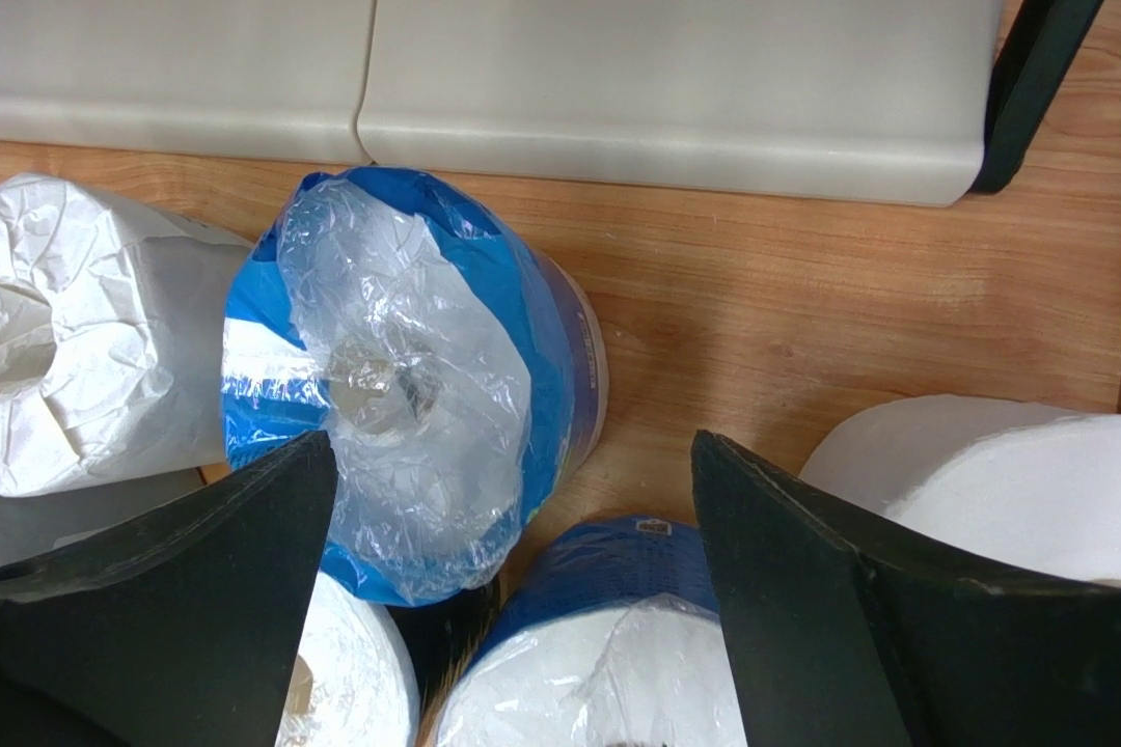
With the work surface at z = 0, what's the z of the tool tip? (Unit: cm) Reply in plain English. The tips are 13.5 centimetres up.
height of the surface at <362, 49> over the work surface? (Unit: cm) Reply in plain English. It's 2.6 centimetres up.
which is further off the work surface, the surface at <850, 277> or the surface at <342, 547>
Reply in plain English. It's the surface at <342, 547>.
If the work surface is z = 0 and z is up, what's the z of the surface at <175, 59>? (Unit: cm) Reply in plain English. It's 2.6 centimetres up.
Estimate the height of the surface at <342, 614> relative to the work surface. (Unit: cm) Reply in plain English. It's 10.5 centimetres up.
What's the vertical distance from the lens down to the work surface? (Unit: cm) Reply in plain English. The camera is at 28.0 centimetres.
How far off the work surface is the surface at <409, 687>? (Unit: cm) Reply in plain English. Its height is 10.0 centimetres.
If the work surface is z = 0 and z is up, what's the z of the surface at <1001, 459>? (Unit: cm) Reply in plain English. Its height is 10.1 centimetres.
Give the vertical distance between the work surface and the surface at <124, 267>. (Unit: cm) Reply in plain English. It's 11.4 centimetres up.
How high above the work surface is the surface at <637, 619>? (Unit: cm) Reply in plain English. It's 10.6 centimetres up.
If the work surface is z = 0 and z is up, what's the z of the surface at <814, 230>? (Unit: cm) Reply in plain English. Its height is 0.0 centimetres.
